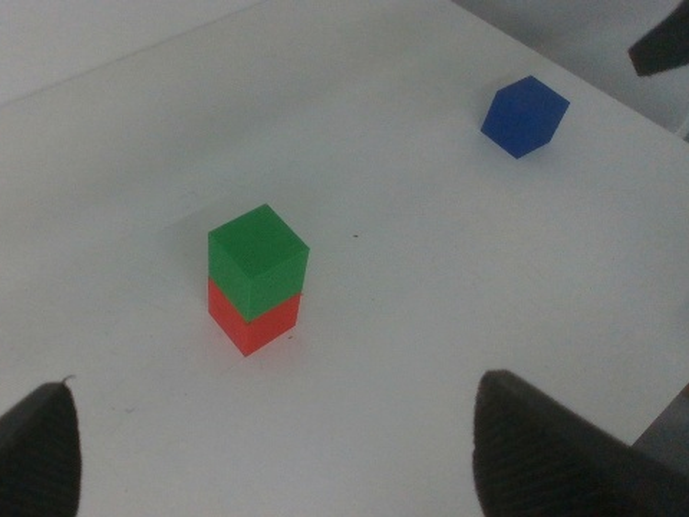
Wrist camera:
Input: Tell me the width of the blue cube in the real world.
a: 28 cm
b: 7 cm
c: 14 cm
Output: b
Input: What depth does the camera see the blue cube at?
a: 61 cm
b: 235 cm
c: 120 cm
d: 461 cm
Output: a
